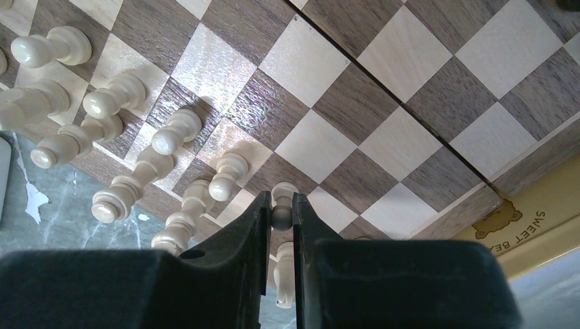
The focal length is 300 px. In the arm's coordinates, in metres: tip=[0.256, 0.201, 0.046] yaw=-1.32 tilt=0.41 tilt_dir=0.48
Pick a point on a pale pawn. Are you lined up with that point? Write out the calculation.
Pale pawn: pixel (284, 195)
Going straight down, the gripper lands at: (287, 184)
Offset right in the picture ≈ -0.001 m
Offset up in the picture ≈ -0.004 m
Picture right, in the arm's axes = (cos(yaw), sin(yaw)) = (cos(-1.32), sin(-1.32)) = (0.248, -0.969)
Picture up, in the arm's axes = (-sin(yaw), cos(yaw)) = (0.969, 0.248)
Move = offset right × picture right + offset up × picture up = -0.001 × (0.248, -0.969) + (-0.004) × (0.969, 0.248) = (-0.004, 0.000) m
New position = tip + move = (0.256, 0.201) + (-0.004, 0.000) = (0.252, 0.201) m
Distance to move = √((-0.004)² + 0.000²) = 0.004 m
Lined up (within 0.02 m)? 0.004 < 0.02, so yes
